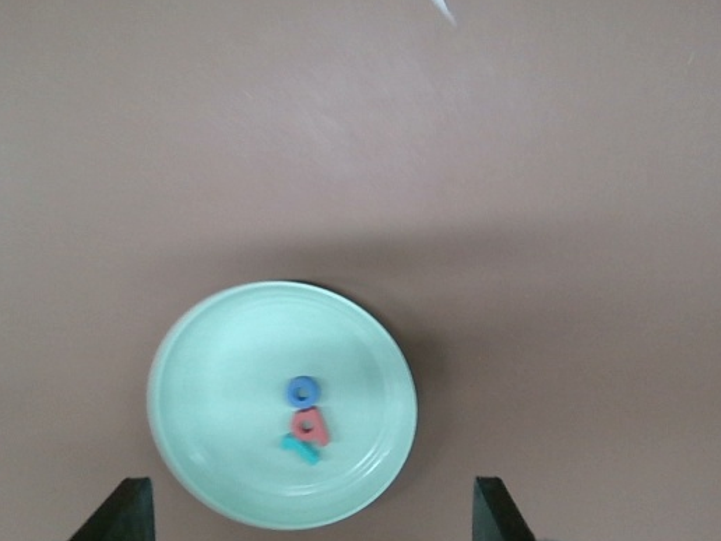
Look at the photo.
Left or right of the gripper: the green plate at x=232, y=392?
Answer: left
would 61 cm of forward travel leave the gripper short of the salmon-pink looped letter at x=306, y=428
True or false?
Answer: False.
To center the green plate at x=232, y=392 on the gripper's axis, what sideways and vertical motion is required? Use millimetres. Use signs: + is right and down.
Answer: -82, 45
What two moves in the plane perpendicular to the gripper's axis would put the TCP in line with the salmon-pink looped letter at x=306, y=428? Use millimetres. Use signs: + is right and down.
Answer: -24, 74
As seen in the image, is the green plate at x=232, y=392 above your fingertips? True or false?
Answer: True.
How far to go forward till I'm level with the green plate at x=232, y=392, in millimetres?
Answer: 258
